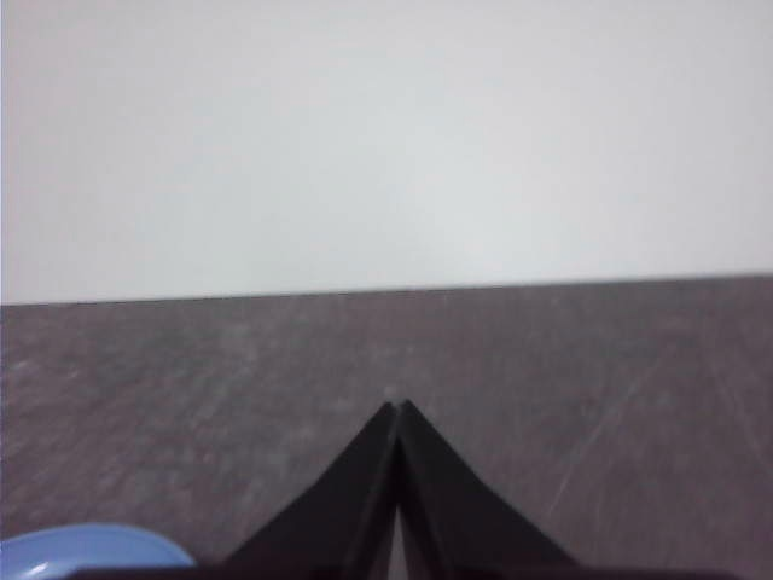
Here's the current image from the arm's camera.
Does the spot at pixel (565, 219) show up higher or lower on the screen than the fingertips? The spot at pixel (565, 219) is higher in the photo.
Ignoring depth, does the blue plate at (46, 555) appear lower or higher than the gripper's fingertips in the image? The blue plate at (46, 555) is lower in the image.
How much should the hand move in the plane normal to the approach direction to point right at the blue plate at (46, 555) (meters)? To line the gripper up with the blue plate at (46, 555) in its own frame, it should move 0.200 m to the left and 0.182 m down.
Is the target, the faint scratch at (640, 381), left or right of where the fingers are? Right, judging by the image.
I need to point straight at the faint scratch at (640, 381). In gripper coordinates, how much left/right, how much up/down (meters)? Move 0.219 m to the right and 0.184 m down.
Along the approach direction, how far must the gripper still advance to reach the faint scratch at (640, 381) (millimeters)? Around 323 mm to go.
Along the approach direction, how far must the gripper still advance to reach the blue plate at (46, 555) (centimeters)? That'd be 13.0 cm.
